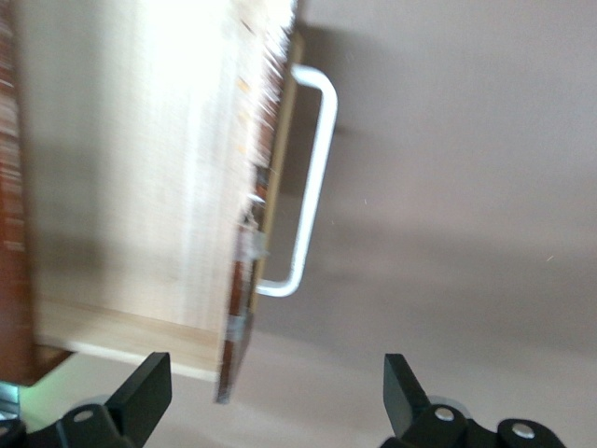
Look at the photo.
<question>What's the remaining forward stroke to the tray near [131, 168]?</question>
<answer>roughly 141 mm</answer>
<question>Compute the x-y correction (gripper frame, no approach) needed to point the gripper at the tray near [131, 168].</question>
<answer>left: 130 mm / up: 99 mm</answer>
